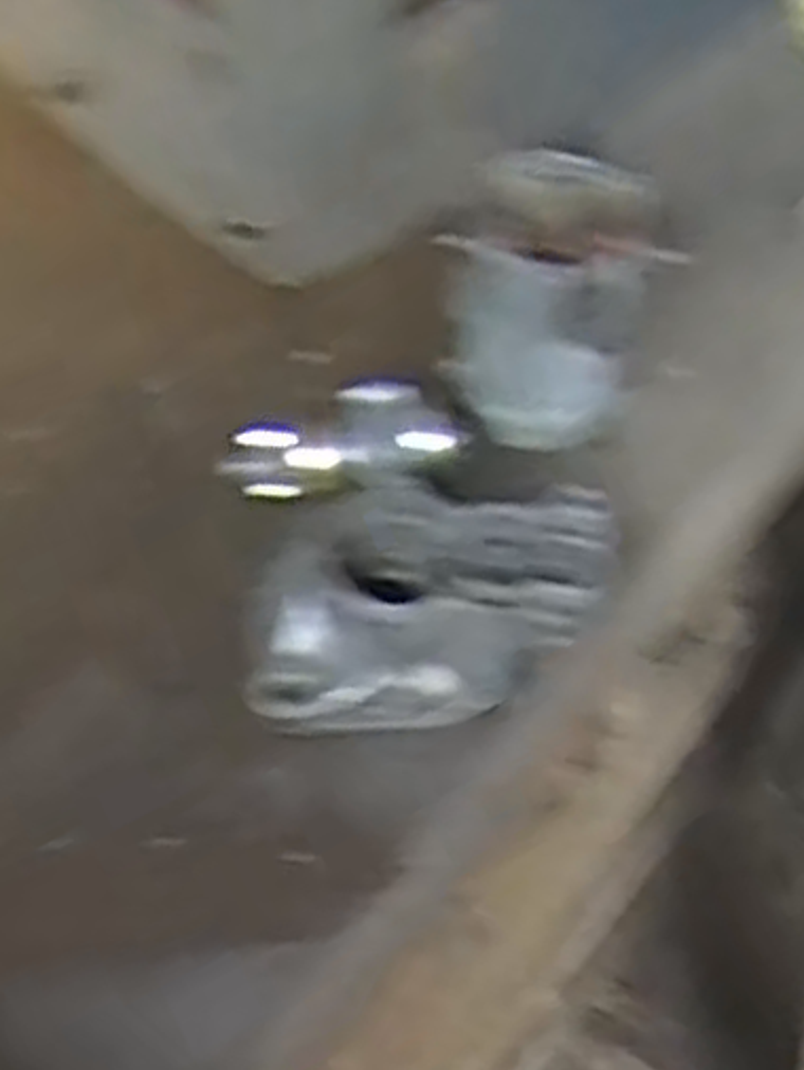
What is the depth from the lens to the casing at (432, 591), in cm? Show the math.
Edge pixels: (251, 603), (602, 600)
True size across the view: about 14.7 cm
Size in pixels = sqrt((602 - 251)^2 + (603 - 600)^2) = 351 px
Focal length: about 1550 px
Depth = focal length * true size / size in pixels = 1550 * 14.7 / 351 = 64.9 cm
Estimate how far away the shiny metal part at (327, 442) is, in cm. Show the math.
Edge pixels: (214, 470), (454, 413)
True size across the view: about 11.0 cm
Size in pixels = sqrt((454 - 214)^2 + (470 - 413)^2) = 247 px
Depth = focal length * true size / size in pixels = 1550 * 11.0 / 247 = 69.0 cm
